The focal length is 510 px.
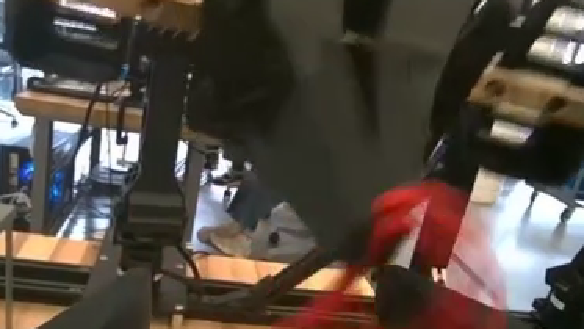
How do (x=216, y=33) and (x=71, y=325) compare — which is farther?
(x=216, y=33)

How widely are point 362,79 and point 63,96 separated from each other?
1.95 metres

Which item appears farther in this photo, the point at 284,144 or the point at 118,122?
the point at 118,122

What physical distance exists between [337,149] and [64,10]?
0.10m

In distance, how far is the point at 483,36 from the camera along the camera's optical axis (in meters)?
0.15

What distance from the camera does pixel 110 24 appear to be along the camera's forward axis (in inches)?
6.04

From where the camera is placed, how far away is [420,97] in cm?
11.5

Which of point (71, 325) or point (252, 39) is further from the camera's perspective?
point (252, 39)

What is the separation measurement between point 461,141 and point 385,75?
0.258 ft

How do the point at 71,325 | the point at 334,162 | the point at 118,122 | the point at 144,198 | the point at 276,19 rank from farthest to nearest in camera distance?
the point at 118,122 > the point at 144,198 > the point at 276,19 > the point at 334,162 > the point at 71,325

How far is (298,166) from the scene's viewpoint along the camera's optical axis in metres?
0.11

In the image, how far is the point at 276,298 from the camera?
2.110 feet

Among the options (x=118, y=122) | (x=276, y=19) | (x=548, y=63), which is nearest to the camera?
(x=276, y=19)

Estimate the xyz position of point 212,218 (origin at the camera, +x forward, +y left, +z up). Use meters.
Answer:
(2.919, 0.469, -0.316)

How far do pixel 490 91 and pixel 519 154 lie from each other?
0.102 ft

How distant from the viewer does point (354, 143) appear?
98mm

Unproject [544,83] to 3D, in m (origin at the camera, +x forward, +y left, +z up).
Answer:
(0.162, -0.074, 0.023)

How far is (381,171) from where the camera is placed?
0.10 metres

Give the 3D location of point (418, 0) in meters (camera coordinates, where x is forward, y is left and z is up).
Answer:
(0.129, -0.030, 0.039)

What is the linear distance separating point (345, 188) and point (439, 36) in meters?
0.06

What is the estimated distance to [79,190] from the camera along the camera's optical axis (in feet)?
8.59

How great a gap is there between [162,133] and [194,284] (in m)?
0.21

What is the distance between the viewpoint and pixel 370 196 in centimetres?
9.1
